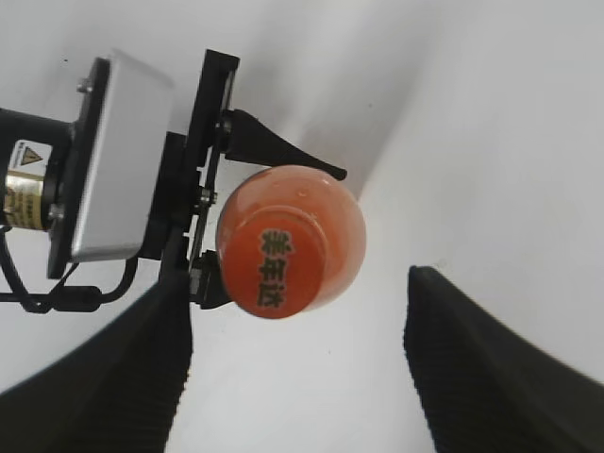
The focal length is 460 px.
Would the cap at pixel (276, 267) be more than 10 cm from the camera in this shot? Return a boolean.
true
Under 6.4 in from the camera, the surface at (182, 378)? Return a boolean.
true
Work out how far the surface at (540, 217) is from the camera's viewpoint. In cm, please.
It's 36.2 cm away.
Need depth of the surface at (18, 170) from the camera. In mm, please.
Looks like 216 mm.
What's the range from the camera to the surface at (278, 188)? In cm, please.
Roughly 18.1 cm.
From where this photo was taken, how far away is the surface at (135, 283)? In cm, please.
Estimated at 39.1 cm.
